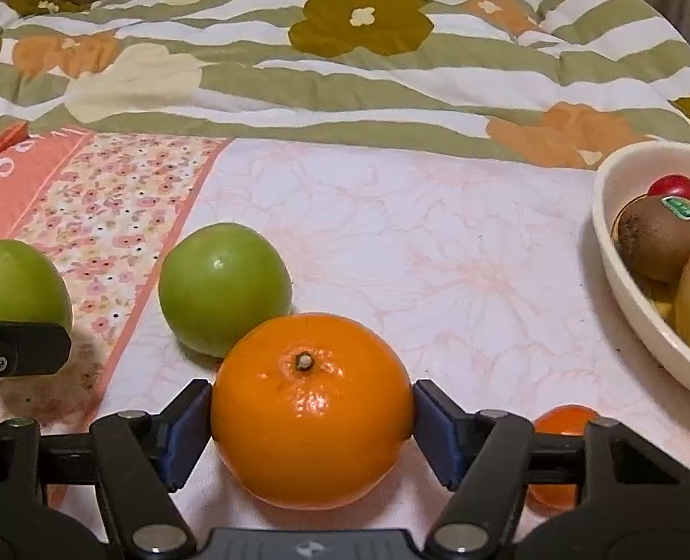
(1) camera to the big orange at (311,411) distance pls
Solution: 4.6 inches
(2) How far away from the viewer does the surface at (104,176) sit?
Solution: 11.7 inches
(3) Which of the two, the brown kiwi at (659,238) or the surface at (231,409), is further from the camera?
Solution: the brown kiwi at (659,238)
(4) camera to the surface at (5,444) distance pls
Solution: 2.9 inches
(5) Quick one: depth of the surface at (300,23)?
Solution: 33.7 inches
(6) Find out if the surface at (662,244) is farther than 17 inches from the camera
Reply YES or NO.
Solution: NO
